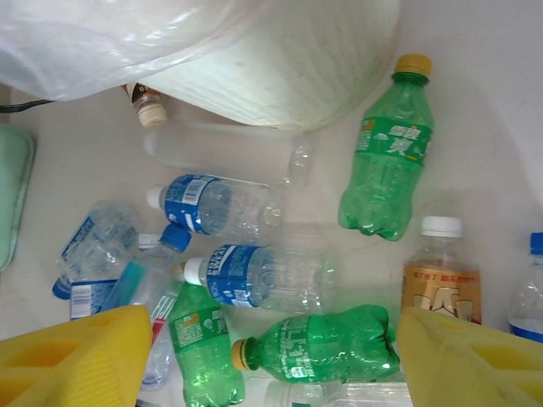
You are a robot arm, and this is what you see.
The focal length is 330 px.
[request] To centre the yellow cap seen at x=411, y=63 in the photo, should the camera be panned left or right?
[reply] right
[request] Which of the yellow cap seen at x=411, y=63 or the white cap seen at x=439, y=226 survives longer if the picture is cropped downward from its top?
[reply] the white cap
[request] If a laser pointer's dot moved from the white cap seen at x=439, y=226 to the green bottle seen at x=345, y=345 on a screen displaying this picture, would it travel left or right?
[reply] left
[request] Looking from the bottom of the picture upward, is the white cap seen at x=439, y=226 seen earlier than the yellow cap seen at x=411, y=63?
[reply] yes
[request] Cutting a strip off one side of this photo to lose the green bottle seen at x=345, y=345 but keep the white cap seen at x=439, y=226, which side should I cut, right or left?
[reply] left
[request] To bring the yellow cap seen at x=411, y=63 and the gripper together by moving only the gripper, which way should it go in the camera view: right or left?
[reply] right
